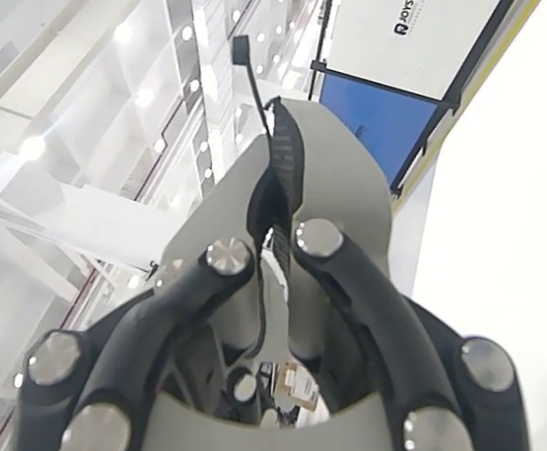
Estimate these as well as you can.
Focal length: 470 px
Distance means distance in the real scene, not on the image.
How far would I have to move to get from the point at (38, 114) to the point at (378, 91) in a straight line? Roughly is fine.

About 5.3 metres apart.

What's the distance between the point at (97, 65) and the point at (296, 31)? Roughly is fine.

Approximately 4.4 metres.

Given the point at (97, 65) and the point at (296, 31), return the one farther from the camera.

It's the point at (296, 31).

